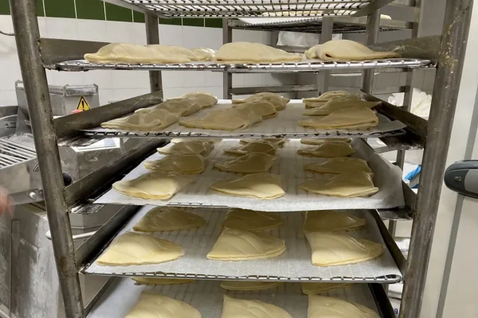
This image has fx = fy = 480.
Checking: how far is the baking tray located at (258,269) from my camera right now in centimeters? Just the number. 58.0
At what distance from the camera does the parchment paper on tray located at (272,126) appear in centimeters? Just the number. 66.3
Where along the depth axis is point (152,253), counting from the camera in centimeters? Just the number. 60.1
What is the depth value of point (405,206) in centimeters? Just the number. 55.3
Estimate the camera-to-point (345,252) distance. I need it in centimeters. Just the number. 59.5
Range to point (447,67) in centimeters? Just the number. 47.5
